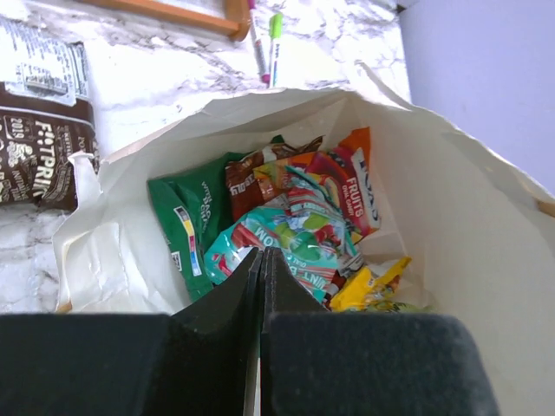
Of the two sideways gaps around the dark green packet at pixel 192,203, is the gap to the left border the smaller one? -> Yes
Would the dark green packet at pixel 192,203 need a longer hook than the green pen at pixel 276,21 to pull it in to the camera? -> No
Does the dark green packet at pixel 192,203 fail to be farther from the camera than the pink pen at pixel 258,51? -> Yes
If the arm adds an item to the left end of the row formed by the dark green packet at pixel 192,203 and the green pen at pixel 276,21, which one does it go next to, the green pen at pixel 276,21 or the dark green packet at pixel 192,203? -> The dark green packet
